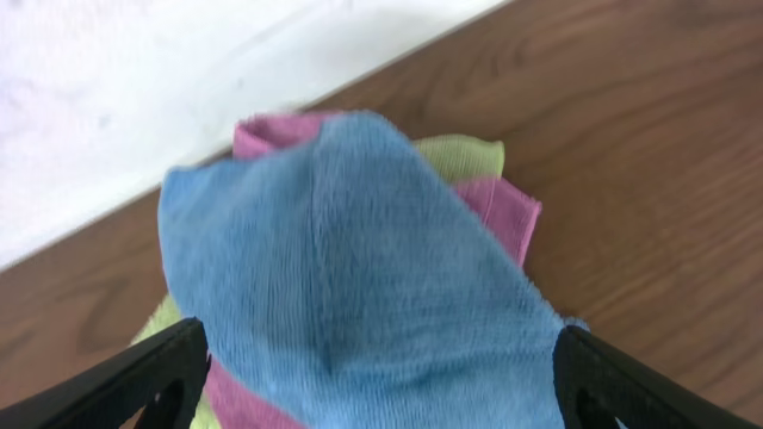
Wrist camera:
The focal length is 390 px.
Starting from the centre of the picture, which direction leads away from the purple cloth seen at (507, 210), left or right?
Left
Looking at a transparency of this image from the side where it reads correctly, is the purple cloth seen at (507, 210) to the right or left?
Right
